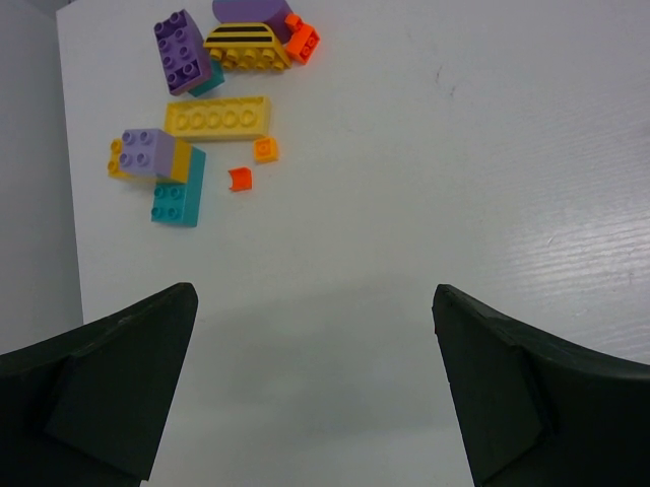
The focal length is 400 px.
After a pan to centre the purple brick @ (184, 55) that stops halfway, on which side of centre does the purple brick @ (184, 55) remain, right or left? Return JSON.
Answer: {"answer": "left"}
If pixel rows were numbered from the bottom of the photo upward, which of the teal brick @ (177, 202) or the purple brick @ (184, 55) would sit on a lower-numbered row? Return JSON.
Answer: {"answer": "the teal brick"}
